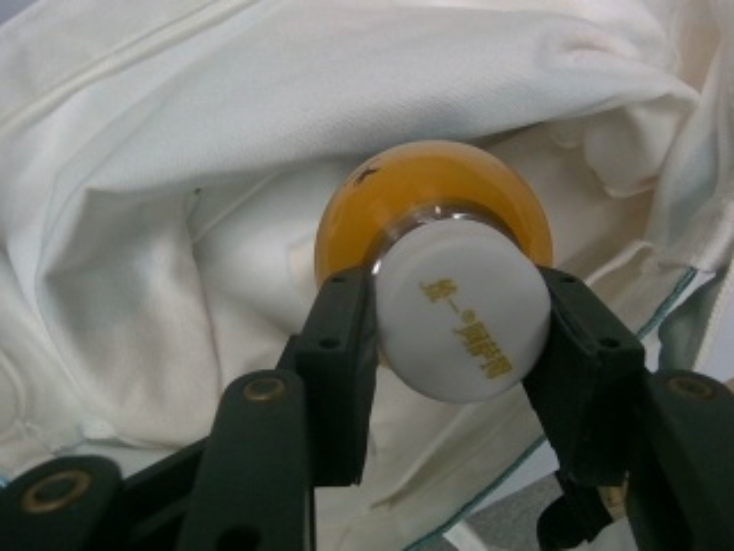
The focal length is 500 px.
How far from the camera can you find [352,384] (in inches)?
2.93

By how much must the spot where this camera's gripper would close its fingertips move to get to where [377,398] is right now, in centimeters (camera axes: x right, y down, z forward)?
(-1.2, 5.6, 14.4)

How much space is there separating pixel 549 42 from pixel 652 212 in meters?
0.079

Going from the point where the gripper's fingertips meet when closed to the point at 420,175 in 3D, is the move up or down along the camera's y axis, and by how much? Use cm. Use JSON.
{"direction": "up", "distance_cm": 3.1}

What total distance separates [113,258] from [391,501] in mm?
142

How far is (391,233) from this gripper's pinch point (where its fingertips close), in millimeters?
21

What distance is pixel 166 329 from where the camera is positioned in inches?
8.08

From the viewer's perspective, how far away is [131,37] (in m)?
0.193

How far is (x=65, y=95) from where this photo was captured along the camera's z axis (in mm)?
201

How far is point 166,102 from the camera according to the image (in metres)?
0.153

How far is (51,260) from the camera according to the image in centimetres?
15.7

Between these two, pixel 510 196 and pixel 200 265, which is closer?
pixel 510 196

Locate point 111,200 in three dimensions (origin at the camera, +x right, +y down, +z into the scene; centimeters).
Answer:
(-7.6, -2.2, 15.3)

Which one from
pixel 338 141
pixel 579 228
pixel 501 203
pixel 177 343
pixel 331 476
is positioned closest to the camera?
pixel 331 476

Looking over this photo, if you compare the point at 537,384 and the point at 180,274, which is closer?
the point at 537,384

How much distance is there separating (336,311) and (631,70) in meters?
0.126

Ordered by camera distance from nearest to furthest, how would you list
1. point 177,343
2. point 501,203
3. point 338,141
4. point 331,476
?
point 331,476 < point 501,203 < point 338,141 < point 177,343

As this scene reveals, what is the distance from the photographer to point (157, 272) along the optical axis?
0.204 m

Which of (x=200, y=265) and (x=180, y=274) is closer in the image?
(x=180, y=274)

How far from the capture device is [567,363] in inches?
3.13

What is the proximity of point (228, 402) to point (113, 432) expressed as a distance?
169 millimetres

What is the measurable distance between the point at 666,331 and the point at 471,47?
0.351 feet

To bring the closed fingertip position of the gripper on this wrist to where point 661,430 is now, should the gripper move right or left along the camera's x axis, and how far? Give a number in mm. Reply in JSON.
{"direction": "right", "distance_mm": 21}

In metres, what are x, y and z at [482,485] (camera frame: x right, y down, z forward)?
(0.036, 0.065, 0.151)

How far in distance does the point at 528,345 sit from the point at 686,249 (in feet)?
0.272

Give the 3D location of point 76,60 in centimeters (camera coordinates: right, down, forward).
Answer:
(-10.8, -8.0, 19.3)

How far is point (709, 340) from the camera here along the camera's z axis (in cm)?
13.1
